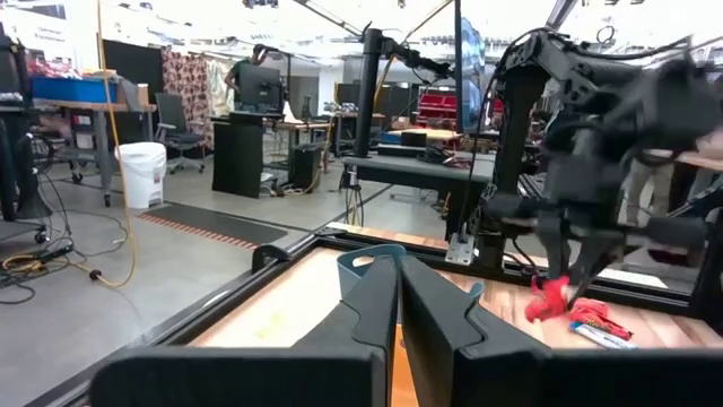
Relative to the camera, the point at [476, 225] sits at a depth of 73 centimeters.
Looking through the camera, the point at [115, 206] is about 368 centimeters away.
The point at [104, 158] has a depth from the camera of 368 centimeters.
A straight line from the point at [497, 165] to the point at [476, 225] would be 13 centimeters long.
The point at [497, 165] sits 67 centimeters from the camera.
